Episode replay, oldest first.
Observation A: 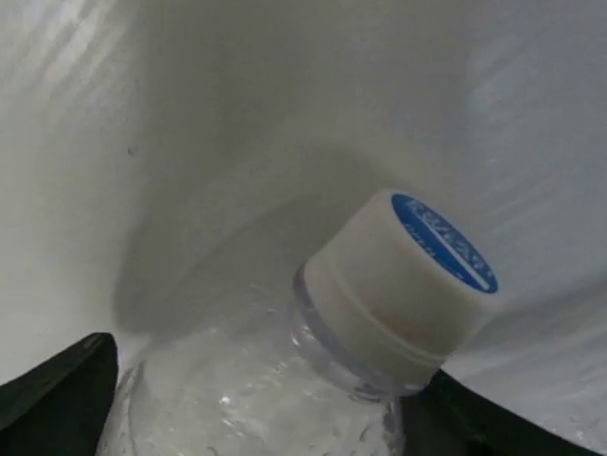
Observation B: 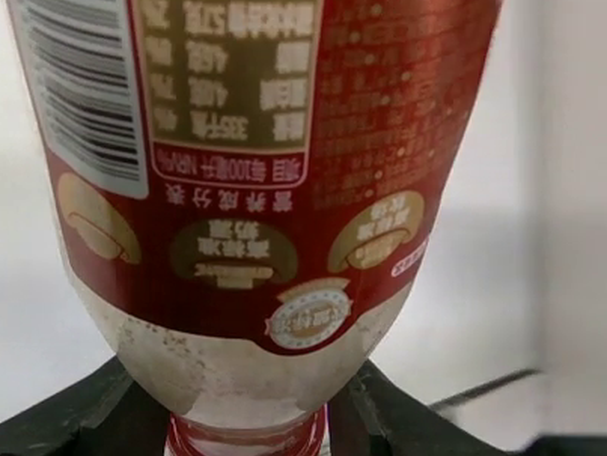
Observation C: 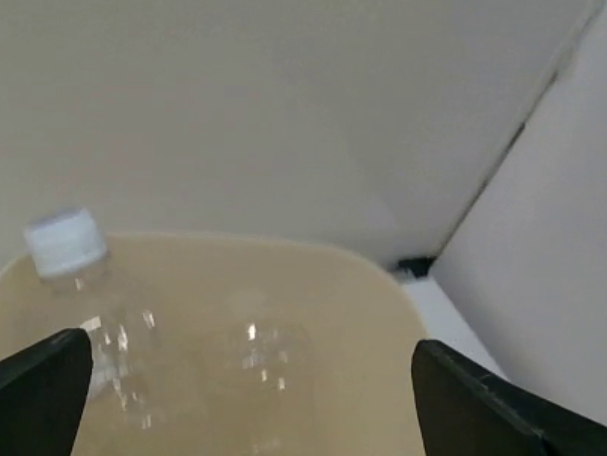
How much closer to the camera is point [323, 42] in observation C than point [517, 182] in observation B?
0.257 metres
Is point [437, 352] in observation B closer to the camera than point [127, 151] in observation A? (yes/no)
no
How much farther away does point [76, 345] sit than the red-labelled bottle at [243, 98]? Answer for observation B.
0.285 metres
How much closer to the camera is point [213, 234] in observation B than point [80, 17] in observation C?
0.300 metres
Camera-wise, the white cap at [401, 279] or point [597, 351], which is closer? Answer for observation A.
the white cap at [401, 279]
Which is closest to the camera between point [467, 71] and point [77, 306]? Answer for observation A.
point [467, 71]
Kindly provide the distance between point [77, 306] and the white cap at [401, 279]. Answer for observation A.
0.090 metres
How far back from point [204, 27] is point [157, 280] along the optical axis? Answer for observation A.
0.035 metres
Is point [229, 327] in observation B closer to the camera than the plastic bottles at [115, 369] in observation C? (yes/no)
yes
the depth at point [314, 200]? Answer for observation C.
0.599 metres
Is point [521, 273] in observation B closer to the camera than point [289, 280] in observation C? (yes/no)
no
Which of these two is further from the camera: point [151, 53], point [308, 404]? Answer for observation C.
point [151, 53]
